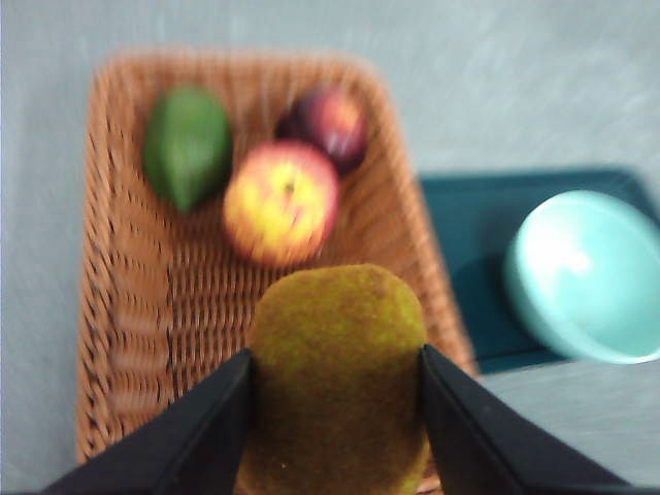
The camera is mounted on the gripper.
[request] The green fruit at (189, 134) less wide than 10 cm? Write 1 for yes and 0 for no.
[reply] 1
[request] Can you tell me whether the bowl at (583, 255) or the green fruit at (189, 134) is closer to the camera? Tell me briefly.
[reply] Going with the green fruit.
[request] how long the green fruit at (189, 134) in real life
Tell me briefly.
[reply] 8.3 cm, roughly.
